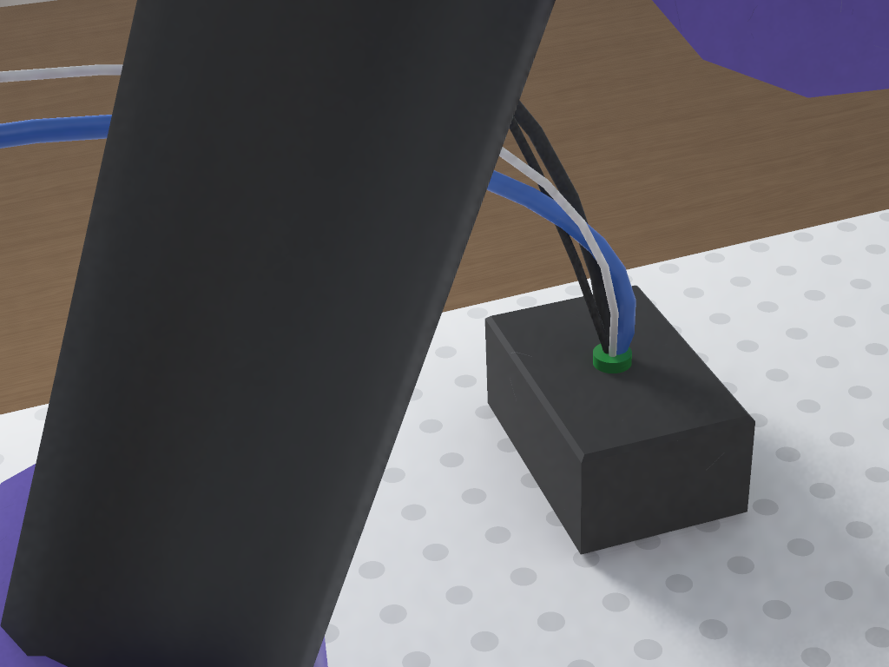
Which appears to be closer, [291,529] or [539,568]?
[291,529]

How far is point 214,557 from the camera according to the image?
0.26m

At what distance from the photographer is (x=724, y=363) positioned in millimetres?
663

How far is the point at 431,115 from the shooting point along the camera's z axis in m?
0.22

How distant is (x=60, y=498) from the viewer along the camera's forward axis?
0.27 metres

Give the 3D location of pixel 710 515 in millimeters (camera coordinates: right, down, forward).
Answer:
(103, 71, 567)

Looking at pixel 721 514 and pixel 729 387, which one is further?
pixel 729 387

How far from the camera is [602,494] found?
0.54 metres

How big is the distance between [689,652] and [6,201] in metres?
1.91

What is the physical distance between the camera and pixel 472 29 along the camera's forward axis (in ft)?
0.72

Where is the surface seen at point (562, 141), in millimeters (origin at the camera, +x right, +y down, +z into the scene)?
(187, -306, 2325)

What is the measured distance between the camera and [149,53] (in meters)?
0.23

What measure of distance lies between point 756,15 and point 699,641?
1.111ft

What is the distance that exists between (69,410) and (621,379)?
0.34m

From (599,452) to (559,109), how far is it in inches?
76.43

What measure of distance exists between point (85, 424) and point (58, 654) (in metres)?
0.05

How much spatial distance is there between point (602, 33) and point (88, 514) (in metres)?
2.53

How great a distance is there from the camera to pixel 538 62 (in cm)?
260.1

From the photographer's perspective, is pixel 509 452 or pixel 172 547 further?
pixel 509 452

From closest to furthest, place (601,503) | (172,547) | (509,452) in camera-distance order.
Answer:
1. (172,547)
2. (601,503)
3. (509,452)

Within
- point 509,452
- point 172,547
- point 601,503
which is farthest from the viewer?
point 509,452

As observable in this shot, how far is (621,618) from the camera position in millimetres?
529

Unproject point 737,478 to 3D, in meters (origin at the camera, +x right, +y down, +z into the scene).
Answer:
(0.113, 0.056, 0.561)
